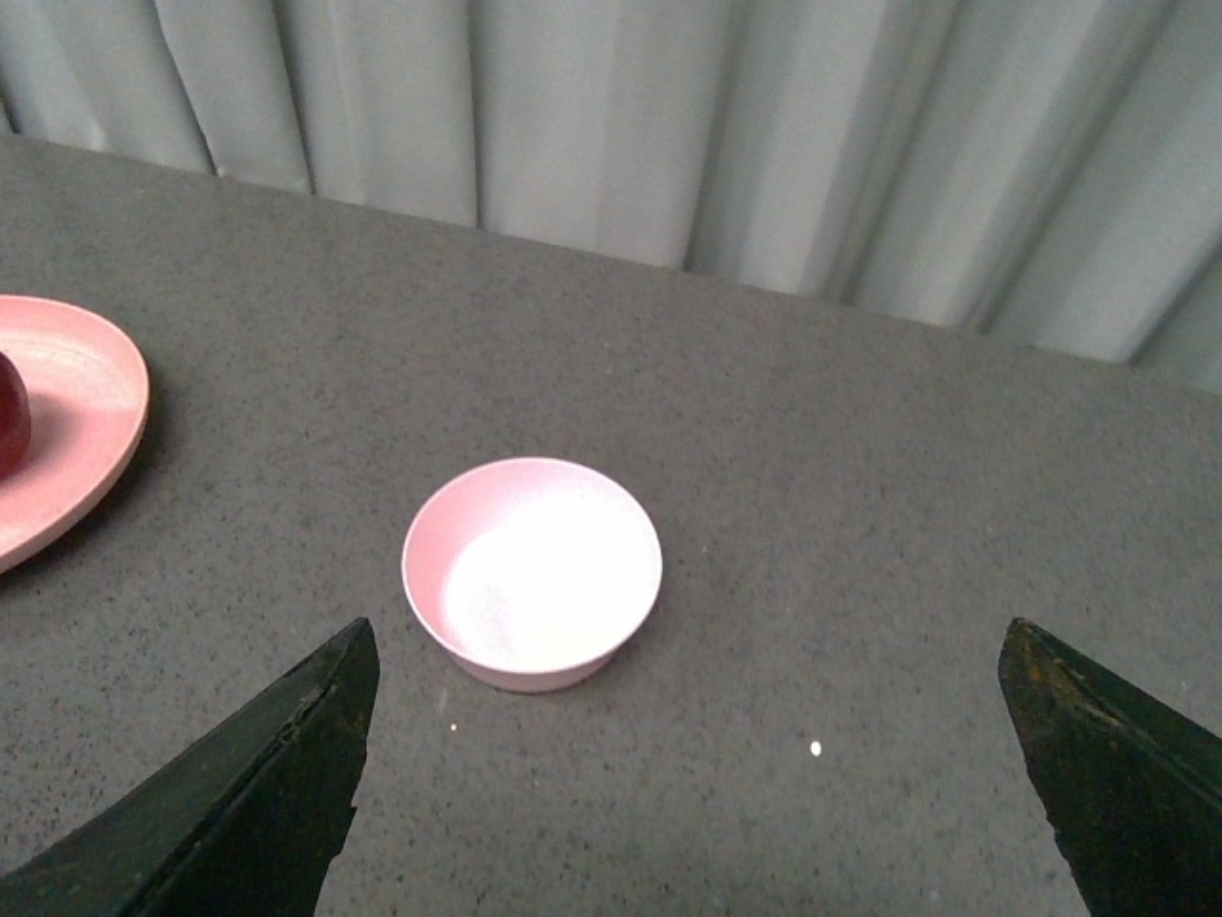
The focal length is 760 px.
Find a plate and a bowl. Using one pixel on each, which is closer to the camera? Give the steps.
Plate: at (83, 371), depth: about 45.9 cm
Bowl: at (531, 554), depth: about 41.0 cm
Compare the depths: 41.0 < 45.9
Answer: bowl
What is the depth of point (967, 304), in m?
0.608
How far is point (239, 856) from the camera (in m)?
0.070
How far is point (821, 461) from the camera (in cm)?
48.2
